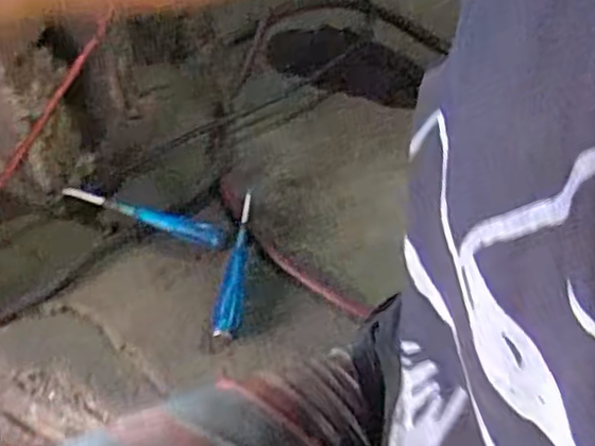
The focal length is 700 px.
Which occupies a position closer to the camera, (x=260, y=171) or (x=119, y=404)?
(x=119, y=404)

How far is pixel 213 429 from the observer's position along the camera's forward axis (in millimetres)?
444

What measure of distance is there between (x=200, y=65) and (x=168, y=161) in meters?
0.199

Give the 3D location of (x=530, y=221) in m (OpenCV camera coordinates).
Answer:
(0.090, -0.001, 0.269)

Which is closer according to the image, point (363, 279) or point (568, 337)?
point (568, 337)

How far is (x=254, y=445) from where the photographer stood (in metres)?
0.438

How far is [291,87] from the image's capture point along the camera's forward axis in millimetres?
937

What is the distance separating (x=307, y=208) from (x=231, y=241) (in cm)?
10.9

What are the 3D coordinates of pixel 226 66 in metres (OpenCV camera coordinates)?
(-0.099, -0.219, 0.971)

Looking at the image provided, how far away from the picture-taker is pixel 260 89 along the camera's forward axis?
0.928 meters

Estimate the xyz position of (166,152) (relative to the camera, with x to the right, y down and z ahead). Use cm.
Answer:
(-16.1, -8.7, 84.9)

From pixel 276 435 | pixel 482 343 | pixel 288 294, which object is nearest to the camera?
pixel 482 343

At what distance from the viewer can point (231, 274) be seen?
739 millimetres

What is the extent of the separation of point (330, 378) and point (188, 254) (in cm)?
33.1

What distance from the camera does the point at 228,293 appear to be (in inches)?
28.78

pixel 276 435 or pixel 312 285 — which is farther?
pixel 312 285

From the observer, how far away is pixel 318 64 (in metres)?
0.961

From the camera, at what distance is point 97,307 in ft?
2.403

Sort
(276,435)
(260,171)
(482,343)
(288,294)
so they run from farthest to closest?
(260,171), (288,294), (276,435), (482,343)

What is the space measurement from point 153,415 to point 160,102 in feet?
1.871

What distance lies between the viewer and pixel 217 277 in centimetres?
76.6

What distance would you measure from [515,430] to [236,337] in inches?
17.63

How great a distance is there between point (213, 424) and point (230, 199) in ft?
1.319
